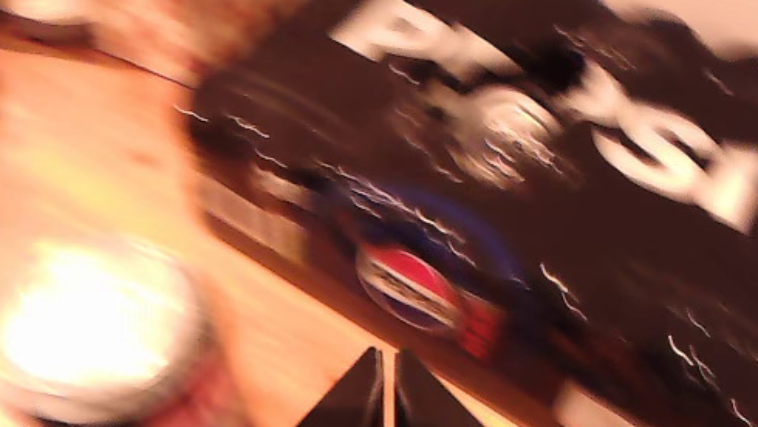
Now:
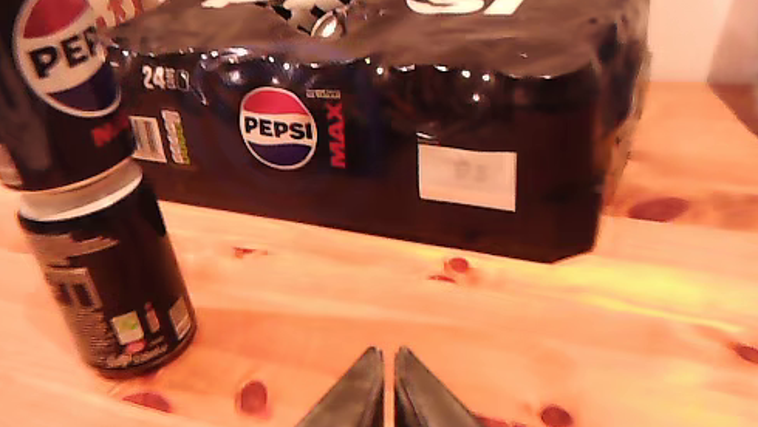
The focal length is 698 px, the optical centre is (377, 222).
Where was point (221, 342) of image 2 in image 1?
out of view
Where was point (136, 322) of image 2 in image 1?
out of view
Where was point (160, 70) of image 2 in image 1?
[279, 181]
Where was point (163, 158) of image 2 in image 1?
[267, 243]
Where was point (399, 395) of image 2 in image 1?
on the gripper
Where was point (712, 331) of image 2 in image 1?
out of view
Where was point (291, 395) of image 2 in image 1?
out of view
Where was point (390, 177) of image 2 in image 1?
[530, 389]
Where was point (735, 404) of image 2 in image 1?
out of view
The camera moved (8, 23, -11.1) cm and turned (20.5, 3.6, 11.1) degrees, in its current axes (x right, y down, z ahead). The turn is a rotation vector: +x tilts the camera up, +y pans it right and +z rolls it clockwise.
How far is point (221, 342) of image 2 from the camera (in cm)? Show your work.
In image 1: out of view, so can't triangulate
Depth ≈ 39.9 cm
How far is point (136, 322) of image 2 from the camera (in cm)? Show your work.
In image 1: out of view, so can't triangulate
Depth ≈ 36.5 cm
